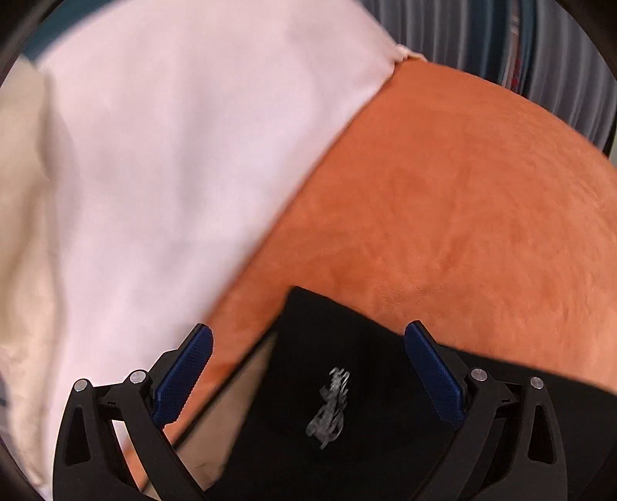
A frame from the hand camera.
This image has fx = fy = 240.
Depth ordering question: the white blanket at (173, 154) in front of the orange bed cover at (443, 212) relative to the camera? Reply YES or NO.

YES

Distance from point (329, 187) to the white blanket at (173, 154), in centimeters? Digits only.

14.4

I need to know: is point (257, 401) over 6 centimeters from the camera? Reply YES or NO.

YES

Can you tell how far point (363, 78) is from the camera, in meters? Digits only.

0.315

